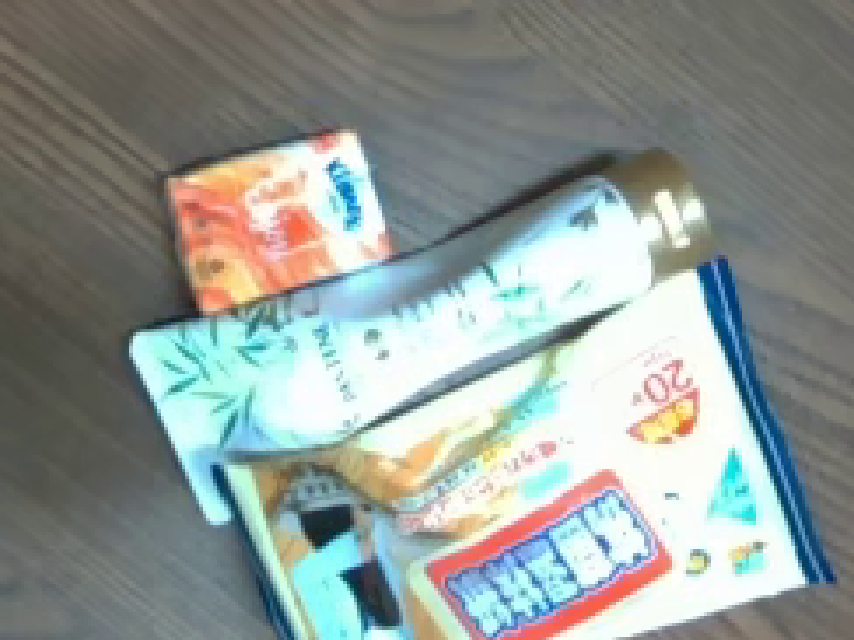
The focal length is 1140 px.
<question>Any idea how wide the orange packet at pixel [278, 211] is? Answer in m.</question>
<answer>Approximately 0.050 metres</answer>
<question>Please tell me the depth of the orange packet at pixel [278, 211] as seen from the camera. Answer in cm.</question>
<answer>Approximately 41.6 centimetres</answer>
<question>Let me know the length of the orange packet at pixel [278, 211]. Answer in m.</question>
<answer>Approximately 0.075 metres</answer>
